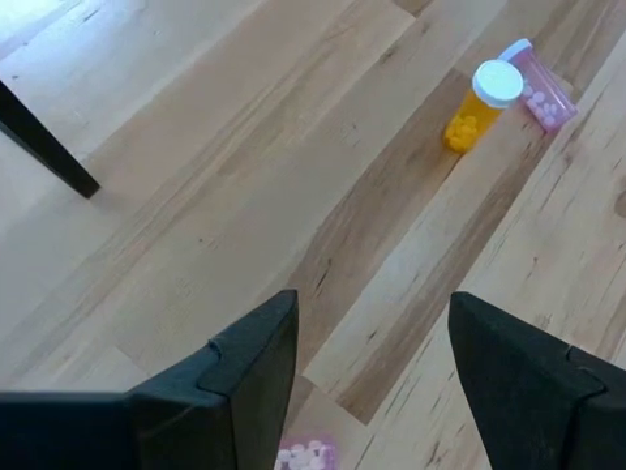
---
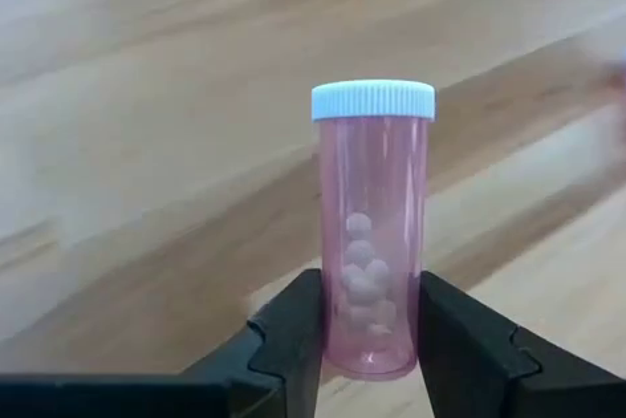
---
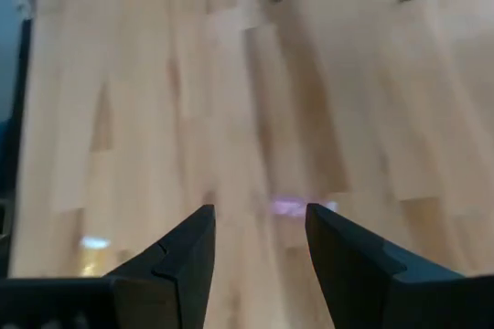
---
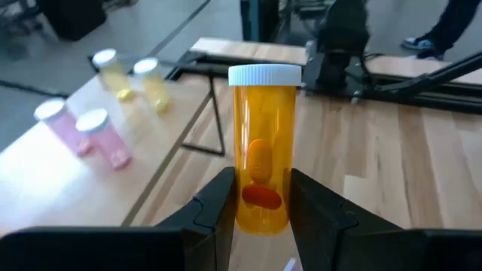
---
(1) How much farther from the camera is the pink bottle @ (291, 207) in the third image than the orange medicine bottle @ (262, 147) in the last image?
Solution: 22.3 cm.
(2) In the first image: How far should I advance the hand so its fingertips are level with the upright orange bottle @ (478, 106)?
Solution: 15.6 cm.
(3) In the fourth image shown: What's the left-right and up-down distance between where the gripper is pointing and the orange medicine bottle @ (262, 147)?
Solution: 0.3 cm to the left / 2.1 cm up.
